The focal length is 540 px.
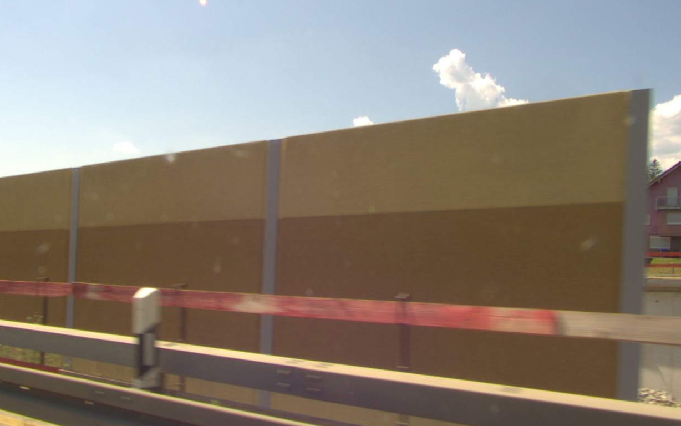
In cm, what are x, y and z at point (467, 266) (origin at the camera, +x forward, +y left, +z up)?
(731, -164, -68)

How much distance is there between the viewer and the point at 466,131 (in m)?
7.43

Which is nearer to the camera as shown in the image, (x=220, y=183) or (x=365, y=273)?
(x=365, y=273)

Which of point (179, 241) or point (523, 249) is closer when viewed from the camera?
point (523, 249)

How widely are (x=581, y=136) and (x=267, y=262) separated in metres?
4.76

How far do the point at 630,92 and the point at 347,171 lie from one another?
143 inches

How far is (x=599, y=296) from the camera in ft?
21.7

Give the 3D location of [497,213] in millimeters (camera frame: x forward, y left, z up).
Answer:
(7162, -1972, -17)

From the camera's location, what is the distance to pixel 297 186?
28.1 feet

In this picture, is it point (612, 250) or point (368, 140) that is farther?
point (368, 140)

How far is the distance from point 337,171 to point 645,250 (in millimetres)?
4029

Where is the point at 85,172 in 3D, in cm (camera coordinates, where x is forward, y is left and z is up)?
(1089, 528, 80)

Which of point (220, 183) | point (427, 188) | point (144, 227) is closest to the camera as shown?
point (427, 188)

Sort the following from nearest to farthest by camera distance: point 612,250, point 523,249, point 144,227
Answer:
point 612,250 < point 523,249 < point 144,227

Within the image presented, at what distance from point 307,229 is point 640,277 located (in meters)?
4.38

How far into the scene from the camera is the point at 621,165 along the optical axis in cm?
662

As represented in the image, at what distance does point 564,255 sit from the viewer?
268 inches

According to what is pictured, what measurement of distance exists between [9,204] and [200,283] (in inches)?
239

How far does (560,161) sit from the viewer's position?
6.88 meters

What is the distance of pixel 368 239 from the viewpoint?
794 centimetres

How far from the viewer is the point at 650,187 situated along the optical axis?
648 centimetres

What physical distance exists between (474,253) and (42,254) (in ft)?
30.3

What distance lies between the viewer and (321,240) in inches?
327
